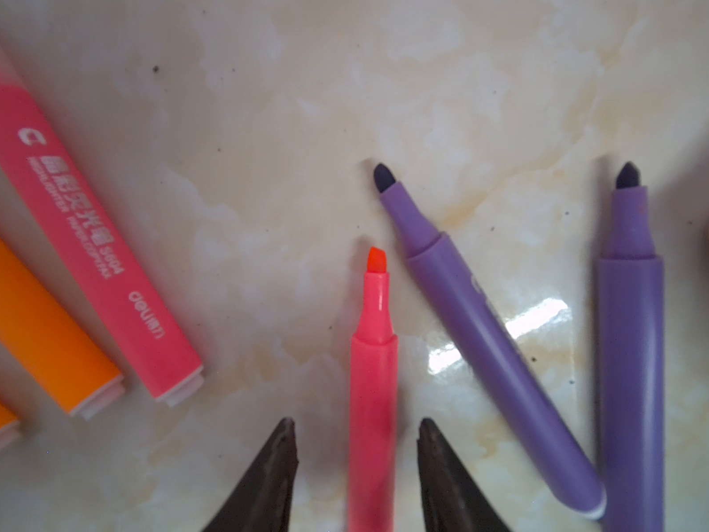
Input: Is the uncapped pink pen @ x=373, y=368 at less than 5.8 cm from the camera?
Output: No.
Input: dist point x=292, y=243 to the uncapped pink pen @ x=373, y=368?
Output: 4.5 cm.
Input: How far off is point x=69, y=125 from whoever took this picture?
Output: 9.4 cm.
Input: Camera distance of point x=287, y=209?
Output: 9.6 cm.
